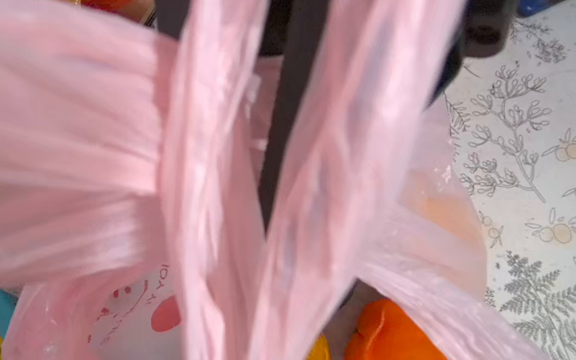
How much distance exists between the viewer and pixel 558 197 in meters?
0.330

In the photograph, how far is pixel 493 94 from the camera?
35.1 cm

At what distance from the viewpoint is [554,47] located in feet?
1.165

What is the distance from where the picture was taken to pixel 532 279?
0.318m

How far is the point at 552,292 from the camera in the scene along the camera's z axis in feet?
1.035

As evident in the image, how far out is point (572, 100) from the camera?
1.131ft

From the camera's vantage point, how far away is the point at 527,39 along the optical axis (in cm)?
35.9

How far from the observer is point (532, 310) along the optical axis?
1.030ft

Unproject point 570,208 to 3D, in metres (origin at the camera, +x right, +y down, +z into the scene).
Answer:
(0.197, 0.020, 0.328)

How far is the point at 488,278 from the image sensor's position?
0.321 m
